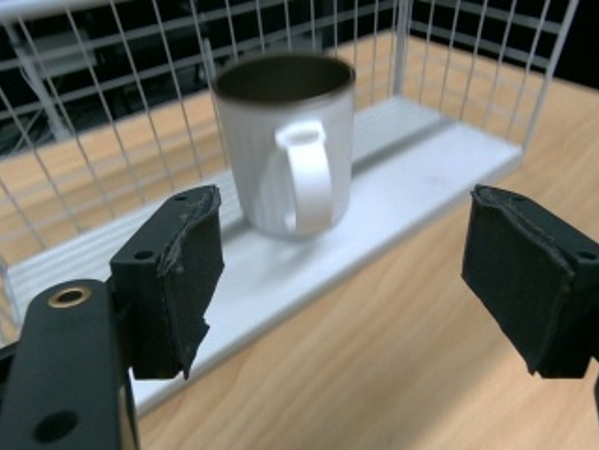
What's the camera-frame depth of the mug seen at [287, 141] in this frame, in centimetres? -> Approx. 20.9 centimetres.
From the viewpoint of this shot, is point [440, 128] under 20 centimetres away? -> No.
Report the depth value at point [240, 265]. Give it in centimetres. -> Approx. 26.5 centimetres.
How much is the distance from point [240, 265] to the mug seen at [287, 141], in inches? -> Approx. 3.7 inches.
